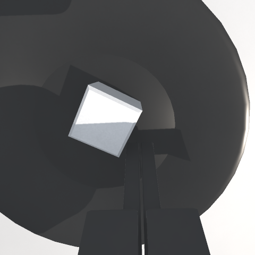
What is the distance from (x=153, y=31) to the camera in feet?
0.25

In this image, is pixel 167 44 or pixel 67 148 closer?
pixel 167 44

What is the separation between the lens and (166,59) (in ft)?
0.27

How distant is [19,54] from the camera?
8.2 centimetres

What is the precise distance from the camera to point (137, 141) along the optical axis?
10.1 cm

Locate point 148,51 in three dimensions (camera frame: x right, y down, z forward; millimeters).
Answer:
(10, -36, 83)

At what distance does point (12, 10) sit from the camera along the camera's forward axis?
2.81 inches

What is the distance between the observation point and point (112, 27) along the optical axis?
0.08 m

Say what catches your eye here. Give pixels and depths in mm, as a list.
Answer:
- plate [47, 85]: 93 mm
- block [106, 118]: 73 mm

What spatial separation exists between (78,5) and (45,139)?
0.07 meters

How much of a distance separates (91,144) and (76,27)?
5.2 cm

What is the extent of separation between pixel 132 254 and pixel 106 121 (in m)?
0.05

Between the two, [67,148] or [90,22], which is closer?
[90,22]

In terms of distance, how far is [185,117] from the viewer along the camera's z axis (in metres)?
0.09

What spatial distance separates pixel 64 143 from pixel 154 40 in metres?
0.07

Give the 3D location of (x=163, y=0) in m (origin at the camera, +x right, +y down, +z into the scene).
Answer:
(0.014, -0.050, 0.067)

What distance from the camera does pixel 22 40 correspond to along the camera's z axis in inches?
3.11
